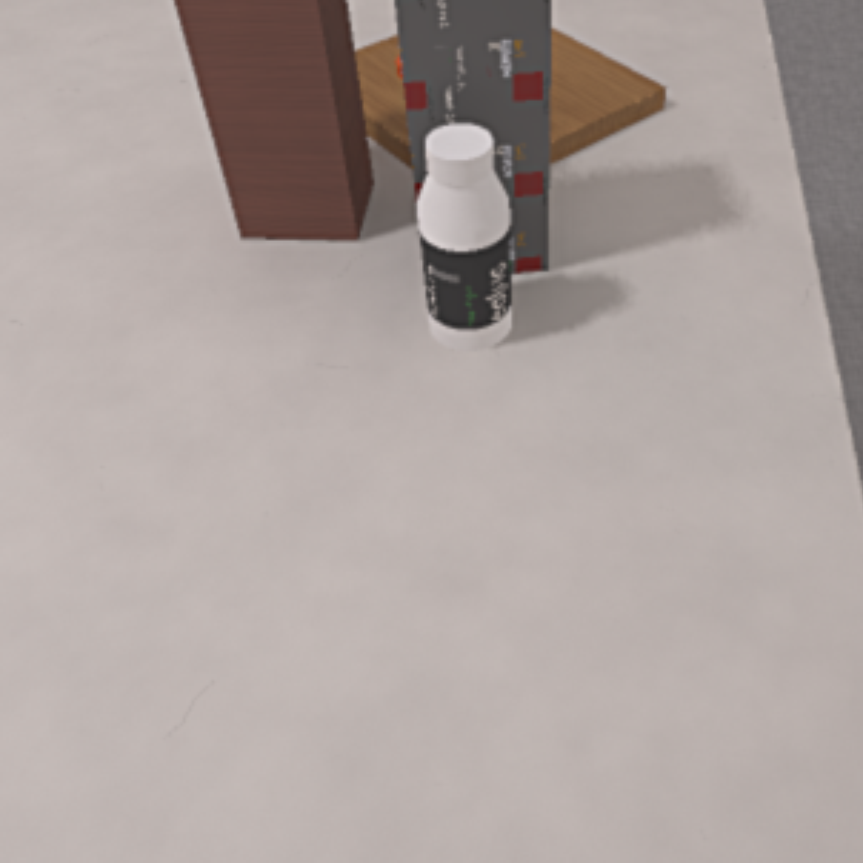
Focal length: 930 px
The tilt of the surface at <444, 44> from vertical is 0°.
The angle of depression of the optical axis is 50°.
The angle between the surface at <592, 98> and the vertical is 90°.
